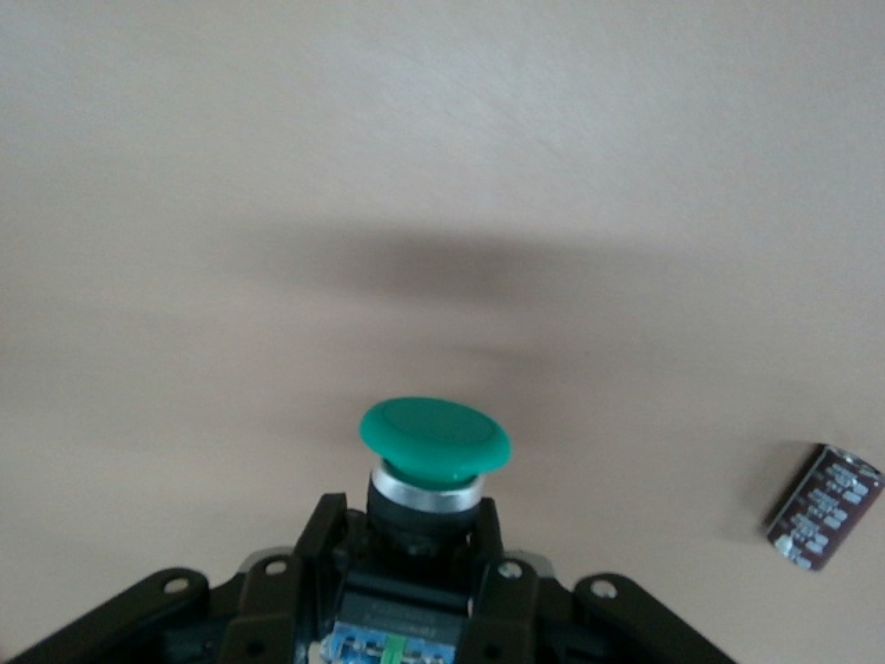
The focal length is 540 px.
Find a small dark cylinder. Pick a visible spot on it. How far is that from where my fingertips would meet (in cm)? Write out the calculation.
Where the fingertips would meet: at (410, 529), depth ≈ 16.4 cm
Small dark cylinder: at (827, 505), depth ≈ 27.2 cm
Ahead = object depth − fingertip depth = 27.2 − 16.4 = 10.8 cm
Right of the fingertips ≈ 20.7 cm
Down from the fingertips ≈ 2.8 cm
Straight-line distance = √(ahead² + right² + down²) = √(10.8² + 20.7² + 2.8²) = 23.5 cm
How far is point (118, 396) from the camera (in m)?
0.305
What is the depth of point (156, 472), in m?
0.318
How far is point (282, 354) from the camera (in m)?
0.292
